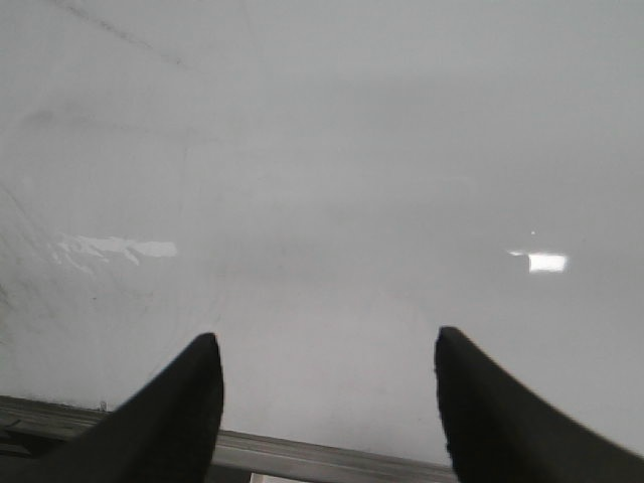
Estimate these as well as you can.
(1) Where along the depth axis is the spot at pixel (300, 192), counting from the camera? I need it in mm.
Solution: Maybe 267 millimetres.
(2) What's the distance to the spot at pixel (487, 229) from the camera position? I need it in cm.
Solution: Estimated at 24.8 centimetres.
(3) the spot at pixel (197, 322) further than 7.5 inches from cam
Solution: yes
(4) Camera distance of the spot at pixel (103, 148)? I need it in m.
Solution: Its depth is about 0.291 metres.
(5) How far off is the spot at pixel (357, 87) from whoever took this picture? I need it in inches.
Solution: 10.1 inches.
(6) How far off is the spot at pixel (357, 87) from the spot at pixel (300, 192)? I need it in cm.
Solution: ~6.3 centimetres
